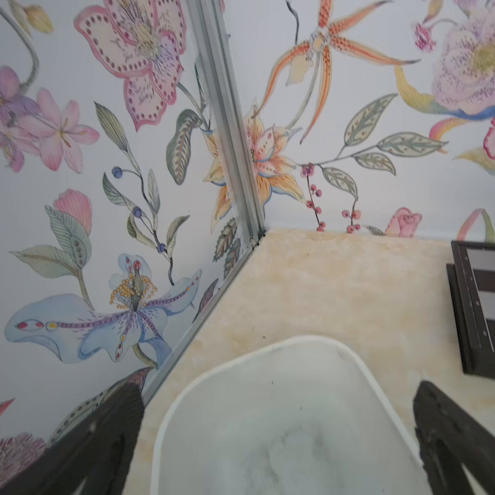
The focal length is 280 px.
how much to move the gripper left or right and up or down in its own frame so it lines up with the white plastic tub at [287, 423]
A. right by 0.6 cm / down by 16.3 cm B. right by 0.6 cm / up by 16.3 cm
A.
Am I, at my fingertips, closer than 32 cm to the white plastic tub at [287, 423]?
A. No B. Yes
B.
